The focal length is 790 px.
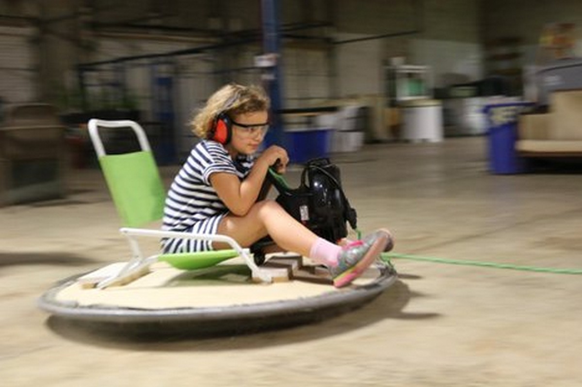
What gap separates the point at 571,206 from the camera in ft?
17.1

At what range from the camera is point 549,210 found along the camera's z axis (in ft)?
16.5

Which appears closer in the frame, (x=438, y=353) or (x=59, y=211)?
(x=438, y=353)

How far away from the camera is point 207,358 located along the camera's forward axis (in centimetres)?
227

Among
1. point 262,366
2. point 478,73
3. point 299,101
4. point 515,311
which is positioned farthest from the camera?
point 478,73

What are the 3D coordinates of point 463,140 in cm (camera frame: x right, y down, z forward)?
(325, -99, 1487)

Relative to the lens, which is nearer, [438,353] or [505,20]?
[438,353]

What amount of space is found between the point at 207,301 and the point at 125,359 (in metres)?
0.31

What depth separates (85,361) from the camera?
231cm

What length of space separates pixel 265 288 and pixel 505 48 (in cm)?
1803

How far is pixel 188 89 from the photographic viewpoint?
13.3 metres

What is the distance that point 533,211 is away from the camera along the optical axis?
5004 millimetres

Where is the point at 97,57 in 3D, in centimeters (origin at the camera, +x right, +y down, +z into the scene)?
(-316, -222, 1292)

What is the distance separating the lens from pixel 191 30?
1389 centimetres

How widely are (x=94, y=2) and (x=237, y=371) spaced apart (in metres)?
11.7

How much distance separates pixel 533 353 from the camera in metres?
2.17

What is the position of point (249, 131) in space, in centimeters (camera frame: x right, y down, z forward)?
(-15, -22, 278)

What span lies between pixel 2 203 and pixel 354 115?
8.43m

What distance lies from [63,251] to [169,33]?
980cm

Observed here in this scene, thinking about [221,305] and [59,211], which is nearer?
[221,305]

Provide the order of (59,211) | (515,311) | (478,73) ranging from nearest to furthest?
(515,311), (59,211), (478,73)

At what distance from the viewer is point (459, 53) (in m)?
19.4

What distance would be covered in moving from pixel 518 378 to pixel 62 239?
135 inches
